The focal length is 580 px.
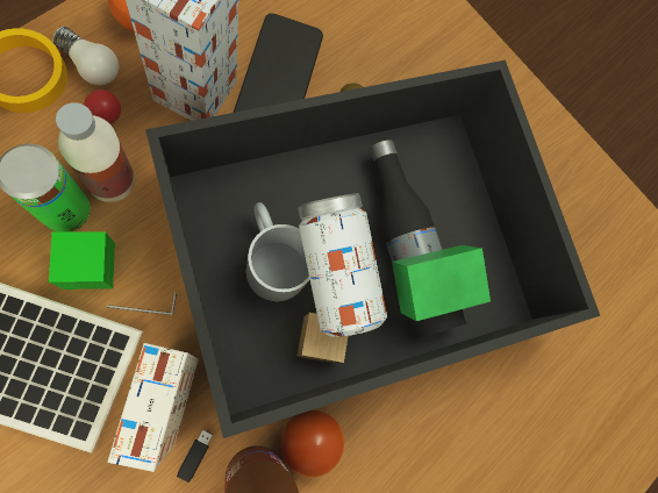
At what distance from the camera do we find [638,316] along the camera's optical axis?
74.2 centimetres

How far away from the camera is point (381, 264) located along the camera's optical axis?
0.696 metres

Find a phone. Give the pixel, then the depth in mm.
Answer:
[279,63], 725 mm

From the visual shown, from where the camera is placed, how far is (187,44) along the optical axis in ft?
1.740

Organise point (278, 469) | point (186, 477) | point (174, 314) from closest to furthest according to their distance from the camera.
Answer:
point (278, 469)
point (186, 477)
point (174, 314)

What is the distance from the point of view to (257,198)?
688 mm

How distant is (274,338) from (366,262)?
167mm

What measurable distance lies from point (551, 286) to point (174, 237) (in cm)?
41.7

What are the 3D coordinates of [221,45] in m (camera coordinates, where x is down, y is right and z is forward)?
(-0.203, -0.108, 0.584)

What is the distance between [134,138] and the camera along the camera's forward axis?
2.236 ft

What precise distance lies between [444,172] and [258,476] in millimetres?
433

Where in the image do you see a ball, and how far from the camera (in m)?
(104, 105), 0.645 m

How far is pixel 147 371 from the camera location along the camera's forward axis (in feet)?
1.509

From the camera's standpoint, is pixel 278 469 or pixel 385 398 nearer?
pixel 278 469

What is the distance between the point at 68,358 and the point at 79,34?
385 mm

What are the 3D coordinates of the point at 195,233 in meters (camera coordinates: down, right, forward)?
(-0.015, -0.153, 0.667)

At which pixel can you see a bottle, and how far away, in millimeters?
[94, 152], 540 millimeters

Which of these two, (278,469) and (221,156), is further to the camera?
(221,156)

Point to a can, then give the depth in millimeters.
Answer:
(42, 187), 521 millimeters

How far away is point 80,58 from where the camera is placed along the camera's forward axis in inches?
25.57

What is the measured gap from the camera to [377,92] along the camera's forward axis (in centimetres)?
61.4
